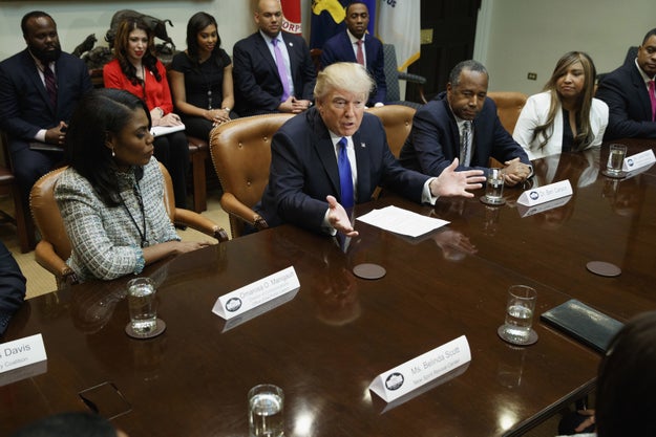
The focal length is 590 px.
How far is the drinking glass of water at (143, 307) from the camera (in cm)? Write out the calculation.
Endpoints: (142, 277), (142, 338)
Physical size ≈ 13.8 cm
Apparent size = 338 - 277 = 61 px
Distance = focal length · physical size / apparent size = 590 · 13.8 / 61 = 133.5 cm
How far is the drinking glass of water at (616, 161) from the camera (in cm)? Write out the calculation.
Endpoints: (616, 143), (613, 178)
Physical size ≈ 15.1 cm
Apparent size = √((616 - 613)² + (178 - 143)²) = 35 px
Distance = focal length · physical size / apparent size = 590 · 15.1 / 35 = 254.5 cm
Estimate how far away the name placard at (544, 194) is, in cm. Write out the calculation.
Endpoints: (516, 202), (571, 187)
Physical size ≈ 21.7 cm
Apparent size = √((571 - 516)² + (202 - 187)²) = 57 px
Distance = focal length · physical size / apparent size = 590 · 21.7 / 57 = 224.6 cm
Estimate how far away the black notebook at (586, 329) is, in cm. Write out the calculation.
Endpoints: (540, 314), (606, 350)
Physical size ≈ 17.6 cm
Apparent size = √((606 - 540)² + (350 - 314)²) = 75 px
Distance = focal length · physical size / apparent size = 590 · 17.6 / 75 = 138.5 cm
